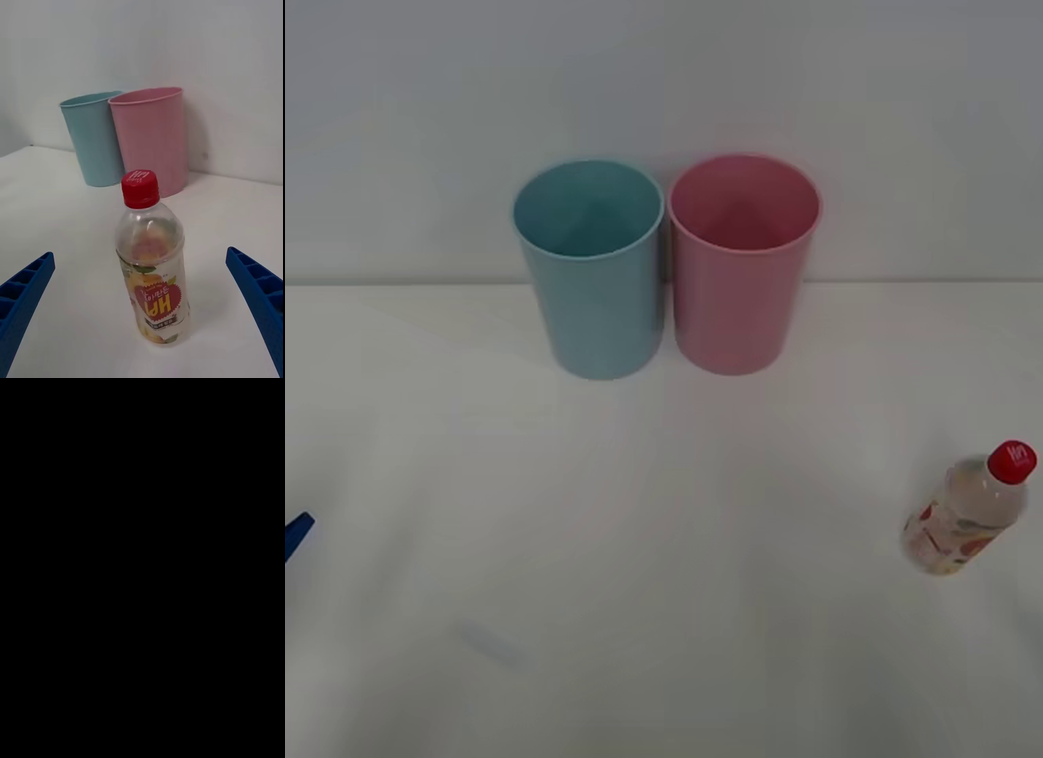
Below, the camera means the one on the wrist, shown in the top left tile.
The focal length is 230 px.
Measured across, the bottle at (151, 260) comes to 0.06 m.
